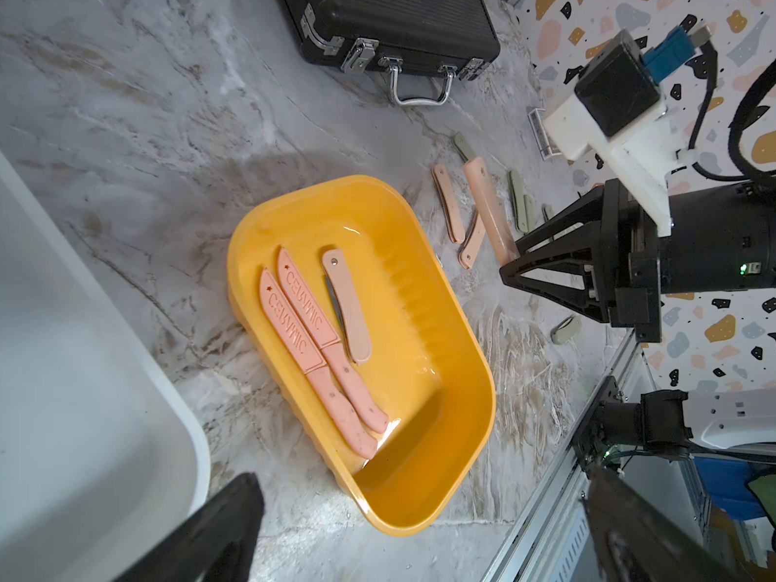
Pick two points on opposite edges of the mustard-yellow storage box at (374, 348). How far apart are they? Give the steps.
Physical size ≈ 24.1 cm
Endpoints: (284, 195), (457, 487)
Size in pixels = √((457 − 284)² + (487 − 195)²) = 339 px
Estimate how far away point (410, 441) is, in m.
0.314
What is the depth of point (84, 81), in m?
0.215
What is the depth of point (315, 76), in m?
0.329
